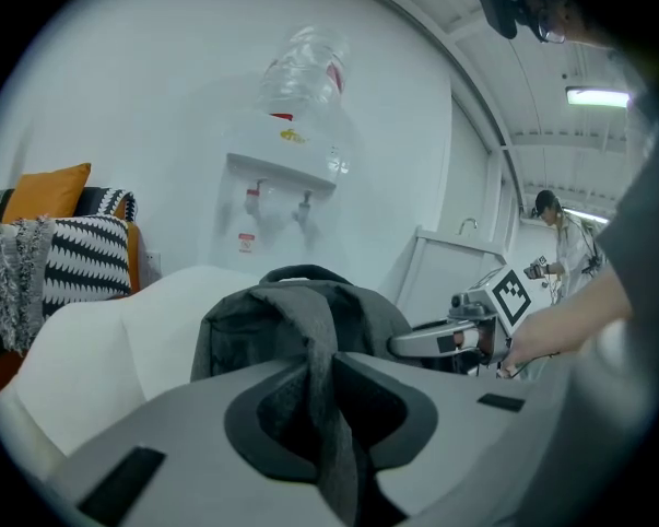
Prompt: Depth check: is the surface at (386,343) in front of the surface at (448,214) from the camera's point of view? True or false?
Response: True

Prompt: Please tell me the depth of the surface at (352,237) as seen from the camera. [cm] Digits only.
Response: 78.9

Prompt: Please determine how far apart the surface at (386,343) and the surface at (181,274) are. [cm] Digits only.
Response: 32.7

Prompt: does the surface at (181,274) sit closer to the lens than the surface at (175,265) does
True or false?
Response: True

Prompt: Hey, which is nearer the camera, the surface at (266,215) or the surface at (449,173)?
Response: surface at (266,215)

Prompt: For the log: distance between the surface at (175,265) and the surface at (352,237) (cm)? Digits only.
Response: 77.2

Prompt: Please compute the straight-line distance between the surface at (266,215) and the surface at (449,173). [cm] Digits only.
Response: 168.7

